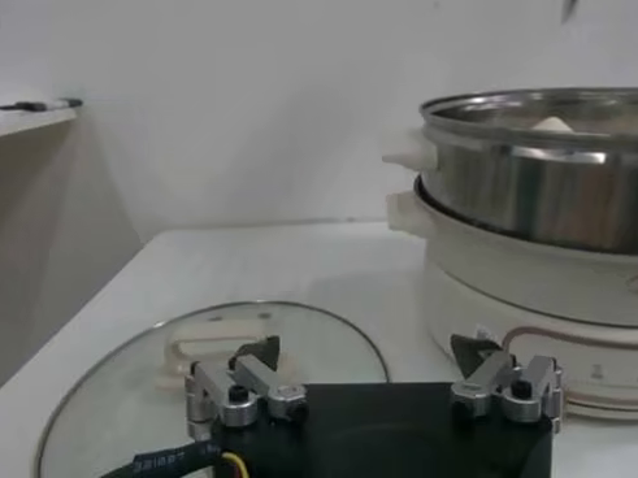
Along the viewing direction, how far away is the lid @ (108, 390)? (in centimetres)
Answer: It's roughly 39.2 cm from the lens.
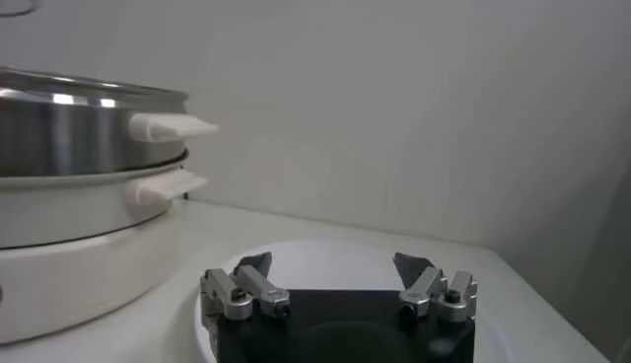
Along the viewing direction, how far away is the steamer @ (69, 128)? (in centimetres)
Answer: It's roughly 24.7 cm from the lens.
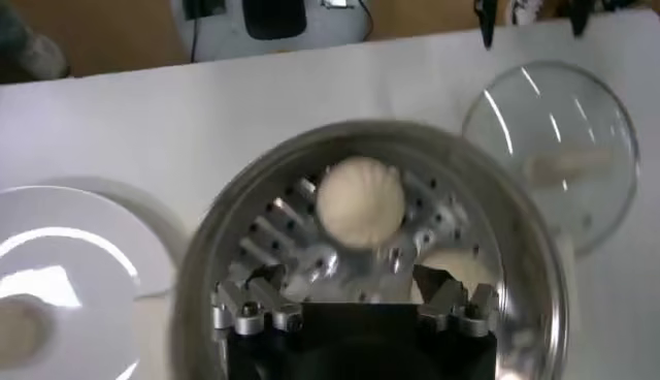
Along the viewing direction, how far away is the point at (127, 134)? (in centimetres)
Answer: It's roughly 42.3 cm from the lens.
